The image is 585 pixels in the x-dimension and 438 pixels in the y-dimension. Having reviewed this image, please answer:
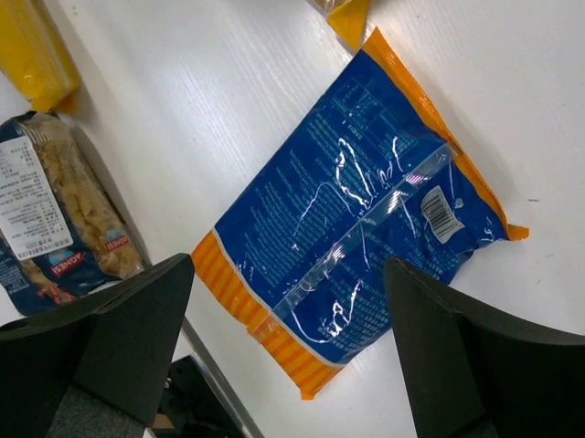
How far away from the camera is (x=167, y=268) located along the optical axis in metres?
0.12

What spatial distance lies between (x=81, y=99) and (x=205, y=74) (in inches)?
5.52

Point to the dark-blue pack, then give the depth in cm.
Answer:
[54, 219], 31.1 cm

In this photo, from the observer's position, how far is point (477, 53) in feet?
0.85

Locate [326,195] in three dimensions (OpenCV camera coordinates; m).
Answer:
(0.020, -0.016, 0.271)

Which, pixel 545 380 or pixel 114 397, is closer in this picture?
pixel 545 380

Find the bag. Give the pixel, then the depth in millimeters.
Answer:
(366,205), 258 millimeters

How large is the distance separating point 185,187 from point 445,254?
0.24 m

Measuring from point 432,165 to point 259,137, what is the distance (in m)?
0.15

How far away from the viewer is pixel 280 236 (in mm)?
292

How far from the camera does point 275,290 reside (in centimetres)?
30.1

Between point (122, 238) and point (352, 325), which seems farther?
point (122, 238)

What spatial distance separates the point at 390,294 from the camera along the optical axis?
138mm

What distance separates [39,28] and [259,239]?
27.7 cm

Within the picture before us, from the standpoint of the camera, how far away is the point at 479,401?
70 millimetres

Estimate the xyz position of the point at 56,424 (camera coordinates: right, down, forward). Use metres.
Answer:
(-0.049, 0.042, 0.072)

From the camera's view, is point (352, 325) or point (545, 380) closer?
point (545, 380)

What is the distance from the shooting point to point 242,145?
0.32 metres

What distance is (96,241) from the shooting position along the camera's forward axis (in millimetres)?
329

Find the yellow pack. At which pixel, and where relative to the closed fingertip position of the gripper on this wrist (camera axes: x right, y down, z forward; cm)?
(32,49), offset (-22.8, -16.5, 16.1)
